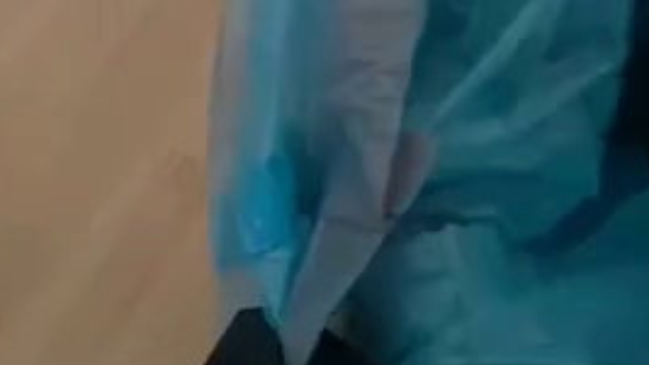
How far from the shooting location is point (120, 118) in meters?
0.393

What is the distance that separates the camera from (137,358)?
0.356m

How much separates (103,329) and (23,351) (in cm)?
3.9

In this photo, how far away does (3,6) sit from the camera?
40.5 centimetres

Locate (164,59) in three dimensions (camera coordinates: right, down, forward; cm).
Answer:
(-8.5, -6.4, 40.7)

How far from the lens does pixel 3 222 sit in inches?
14.48

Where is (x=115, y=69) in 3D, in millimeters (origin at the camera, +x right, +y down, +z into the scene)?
(-109, -59, 402)

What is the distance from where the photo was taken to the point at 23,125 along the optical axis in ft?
1.263

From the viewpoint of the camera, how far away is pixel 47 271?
0.363 metres

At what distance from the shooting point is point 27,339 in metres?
0.352

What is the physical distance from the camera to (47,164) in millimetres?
380

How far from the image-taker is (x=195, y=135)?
39.5 centimetres

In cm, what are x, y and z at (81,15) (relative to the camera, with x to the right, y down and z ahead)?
(-13.0, -8.9, 40.9)
